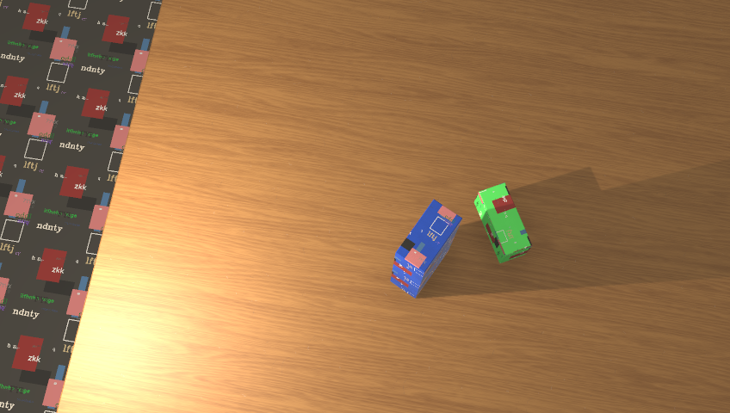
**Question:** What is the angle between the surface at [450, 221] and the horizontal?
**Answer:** 0°

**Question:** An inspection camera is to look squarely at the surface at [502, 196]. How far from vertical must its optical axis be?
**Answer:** 0°

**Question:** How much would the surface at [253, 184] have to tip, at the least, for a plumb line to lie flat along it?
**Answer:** 90°

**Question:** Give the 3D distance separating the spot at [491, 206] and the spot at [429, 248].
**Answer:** 17.0 centimetres

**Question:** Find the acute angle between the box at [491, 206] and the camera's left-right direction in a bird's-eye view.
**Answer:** 70°

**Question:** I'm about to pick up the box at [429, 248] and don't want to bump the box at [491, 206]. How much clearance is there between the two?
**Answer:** 5.8 centimetres

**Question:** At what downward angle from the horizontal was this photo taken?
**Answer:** 73°

